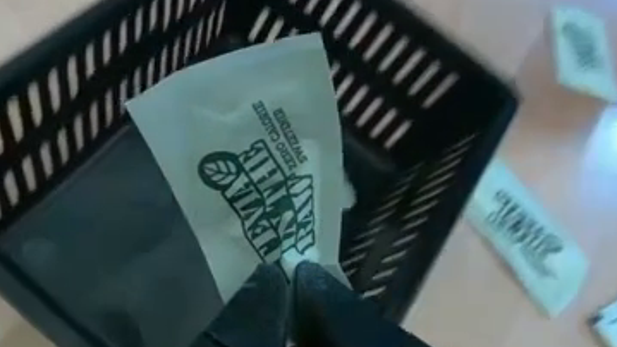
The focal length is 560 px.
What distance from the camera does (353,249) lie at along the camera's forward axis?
0.631 ft

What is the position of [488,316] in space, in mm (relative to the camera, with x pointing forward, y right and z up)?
(217, 66, -54)

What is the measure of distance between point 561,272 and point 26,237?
20.6 cm

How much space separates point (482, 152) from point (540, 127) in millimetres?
122

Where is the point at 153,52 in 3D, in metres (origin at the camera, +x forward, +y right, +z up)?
(0.179, -0.051, 0.040)

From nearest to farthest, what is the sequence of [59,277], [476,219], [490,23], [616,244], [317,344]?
1. [317,344]
2. [59,277]
3. [476,219]
4. [616,244]
5. [490,23]

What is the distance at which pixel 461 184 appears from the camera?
0.169 metres

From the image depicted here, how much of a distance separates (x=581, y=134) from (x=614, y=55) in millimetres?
77

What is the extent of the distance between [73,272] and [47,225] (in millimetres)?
17

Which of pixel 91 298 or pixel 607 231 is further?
pixel 607 231

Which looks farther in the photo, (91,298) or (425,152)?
(425,152)

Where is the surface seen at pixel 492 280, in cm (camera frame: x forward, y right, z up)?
(22.7, 6.9, -4.2)

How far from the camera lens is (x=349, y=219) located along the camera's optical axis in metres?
0.211

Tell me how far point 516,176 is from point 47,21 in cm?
20.7

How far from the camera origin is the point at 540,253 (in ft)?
0.800

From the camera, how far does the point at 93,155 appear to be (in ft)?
0.578

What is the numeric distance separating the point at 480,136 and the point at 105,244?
0.402 feet

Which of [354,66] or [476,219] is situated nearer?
[354,66]

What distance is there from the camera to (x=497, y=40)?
1.005ft

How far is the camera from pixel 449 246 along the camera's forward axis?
0.742 feet

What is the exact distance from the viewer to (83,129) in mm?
166

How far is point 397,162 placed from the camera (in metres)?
0.223

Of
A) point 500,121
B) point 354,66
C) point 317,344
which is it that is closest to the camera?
point 317,344
